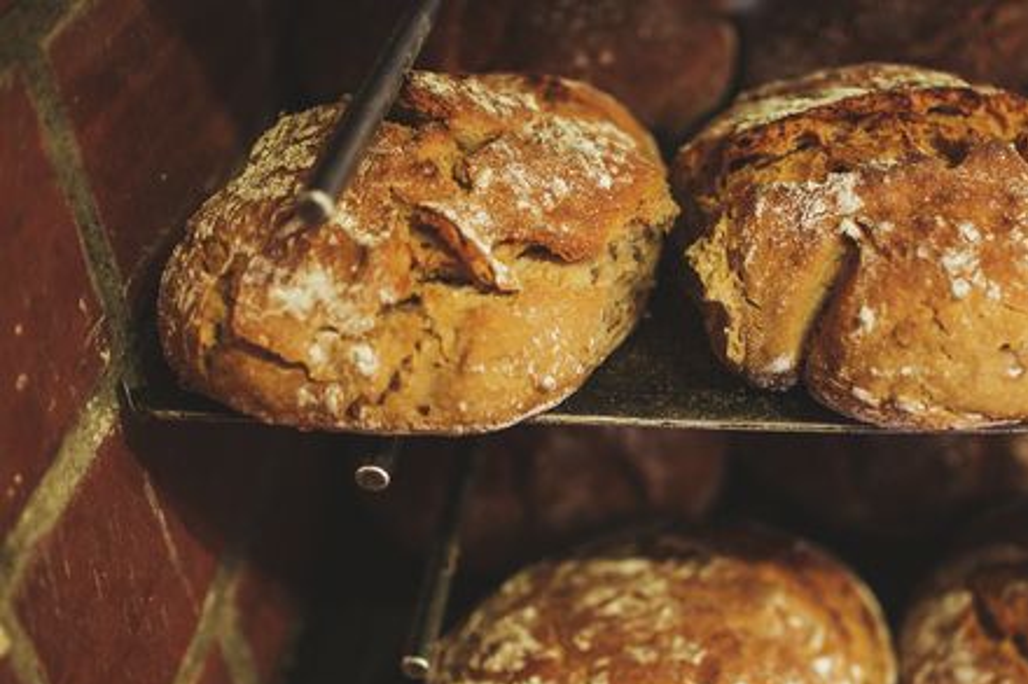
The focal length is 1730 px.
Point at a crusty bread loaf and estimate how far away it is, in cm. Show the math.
Location: (426, 260)
Edge pixels: (164, 344), (664, 185)
Apparent size = √((664 - 164)² + (344 - 185)²) = 525 px
Physical size ≈ 22.7 cm
Distance from the camera = focal length × physical size / apparent size = 1730 × 22.7 / 525 = 74.8 cm
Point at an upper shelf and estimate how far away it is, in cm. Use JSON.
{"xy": [734, 405], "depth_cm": 78.1}
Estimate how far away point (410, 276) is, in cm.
74.5
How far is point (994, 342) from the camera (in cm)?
73.9
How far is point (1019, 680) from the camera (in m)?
0.910
